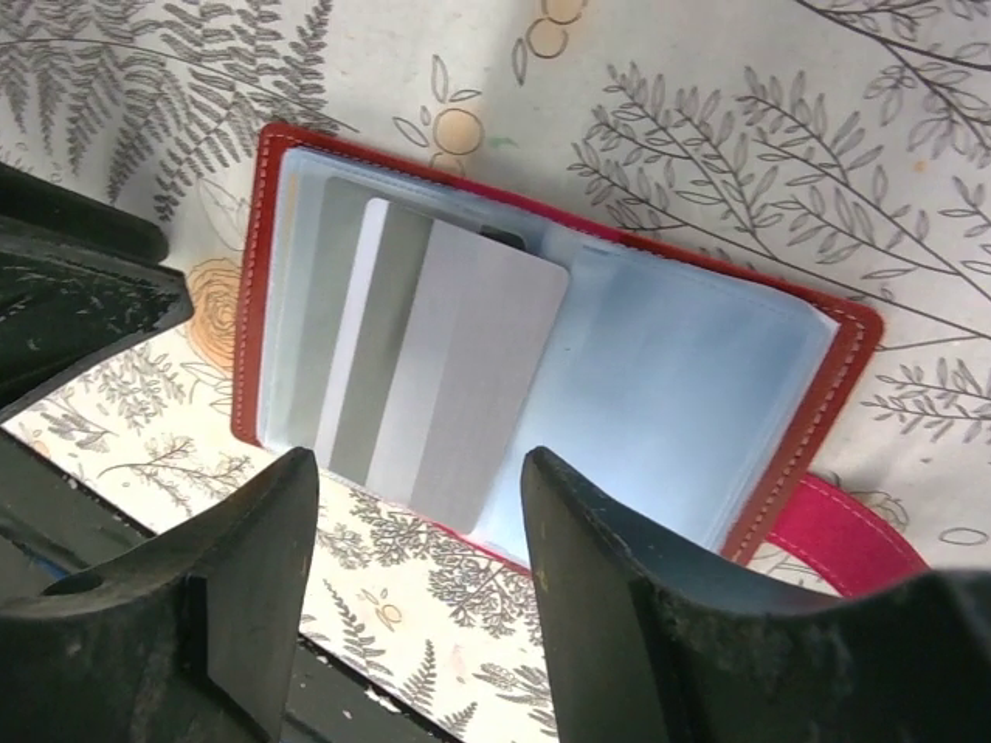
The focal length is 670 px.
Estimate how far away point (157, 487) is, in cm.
26.8
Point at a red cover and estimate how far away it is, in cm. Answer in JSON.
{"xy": [856, 318], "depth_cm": 14.3}
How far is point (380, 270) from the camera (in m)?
0.175
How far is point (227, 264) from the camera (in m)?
0.211
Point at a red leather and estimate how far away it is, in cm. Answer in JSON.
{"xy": [828, 528], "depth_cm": 15.8}
